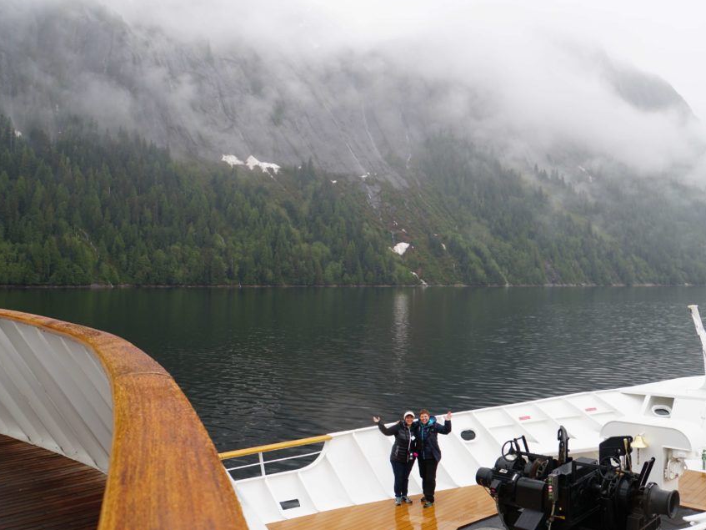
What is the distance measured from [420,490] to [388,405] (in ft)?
79.6

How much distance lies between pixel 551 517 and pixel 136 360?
6336mm

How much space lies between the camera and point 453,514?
37.0 ft

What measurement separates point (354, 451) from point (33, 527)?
26.0 ft

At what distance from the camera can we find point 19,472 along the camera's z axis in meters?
7.24

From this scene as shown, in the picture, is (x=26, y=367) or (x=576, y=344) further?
(x=576, y=344)

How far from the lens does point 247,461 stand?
26320 mm

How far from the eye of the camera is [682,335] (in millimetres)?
74937

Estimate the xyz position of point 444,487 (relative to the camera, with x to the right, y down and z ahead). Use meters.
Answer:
(1.86, 4.52, 12.74)

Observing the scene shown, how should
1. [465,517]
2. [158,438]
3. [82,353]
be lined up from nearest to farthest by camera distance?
[158,438]
[82,353]
[465,517]

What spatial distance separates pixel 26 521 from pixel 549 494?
6.15m

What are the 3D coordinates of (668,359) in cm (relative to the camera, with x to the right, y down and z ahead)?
(2840, 852, 5696)

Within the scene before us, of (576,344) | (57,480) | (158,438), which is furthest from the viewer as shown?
(576,344)

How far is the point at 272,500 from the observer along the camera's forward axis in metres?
11.3

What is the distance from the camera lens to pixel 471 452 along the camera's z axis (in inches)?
552

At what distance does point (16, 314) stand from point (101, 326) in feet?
211

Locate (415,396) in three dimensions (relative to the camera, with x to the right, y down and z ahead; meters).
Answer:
(3.88, 8.21, 38.88)

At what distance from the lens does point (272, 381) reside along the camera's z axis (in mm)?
42255

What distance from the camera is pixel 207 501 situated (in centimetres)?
179

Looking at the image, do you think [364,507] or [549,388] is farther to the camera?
[549,388]

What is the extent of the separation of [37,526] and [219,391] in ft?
112

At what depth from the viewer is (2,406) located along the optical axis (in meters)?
8.50

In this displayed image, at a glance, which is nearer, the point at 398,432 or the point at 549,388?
the point at 398,432
